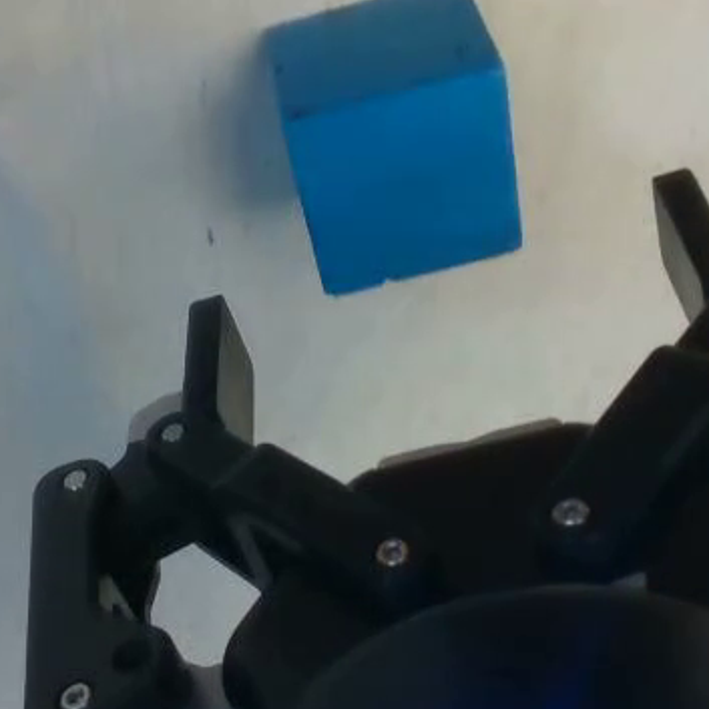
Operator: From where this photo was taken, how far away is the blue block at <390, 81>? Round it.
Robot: Around 27 centimetres.
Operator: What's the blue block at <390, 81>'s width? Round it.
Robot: Around 5 centimetres.
